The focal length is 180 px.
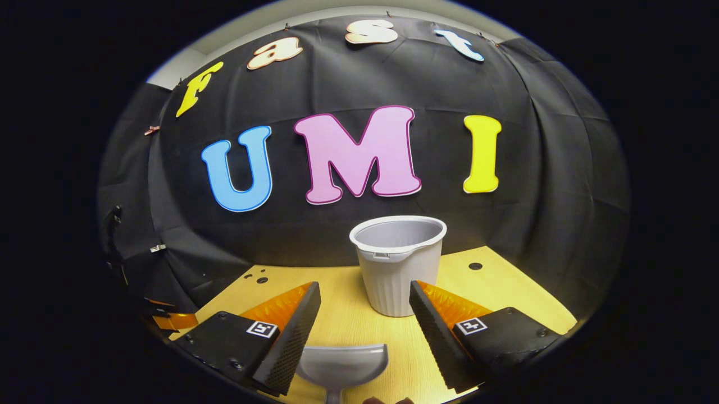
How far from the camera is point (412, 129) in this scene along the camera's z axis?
43.8cm

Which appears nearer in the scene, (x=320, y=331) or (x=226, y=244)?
(x=320, y=331)

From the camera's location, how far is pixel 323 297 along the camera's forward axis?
480mm

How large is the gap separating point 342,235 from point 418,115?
18.51 inches

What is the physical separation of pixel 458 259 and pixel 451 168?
0.369 meters

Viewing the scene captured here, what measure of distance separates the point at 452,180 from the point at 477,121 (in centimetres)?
24.2

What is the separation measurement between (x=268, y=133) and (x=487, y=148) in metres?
0.677

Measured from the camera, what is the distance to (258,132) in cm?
43.3

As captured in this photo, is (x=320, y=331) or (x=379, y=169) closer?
(x=320, y=331)

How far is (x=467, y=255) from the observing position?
0.573 m

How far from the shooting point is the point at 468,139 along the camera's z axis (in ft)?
1.443

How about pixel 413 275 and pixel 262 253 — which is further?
pixel 262 253

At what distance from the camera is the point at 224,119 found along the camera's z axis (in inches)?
16.09

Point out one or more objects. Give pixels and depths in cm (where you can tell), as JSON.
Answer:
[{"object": "garbage bin", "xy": [397, 264], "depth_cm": 28.6}, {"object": "dustpan", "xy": [342, 365]}]

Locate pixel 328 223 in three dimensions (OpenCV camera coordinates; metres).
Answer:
(-0.099, 0.057, 0.540)

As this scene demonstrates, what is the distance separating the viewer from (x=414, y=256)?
0.926 feet

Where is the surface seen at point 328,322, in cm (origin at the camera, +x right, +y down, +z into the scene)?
(-8.2, 33.6, 36.2)

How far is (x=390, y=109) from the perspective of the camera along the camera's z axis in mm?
419
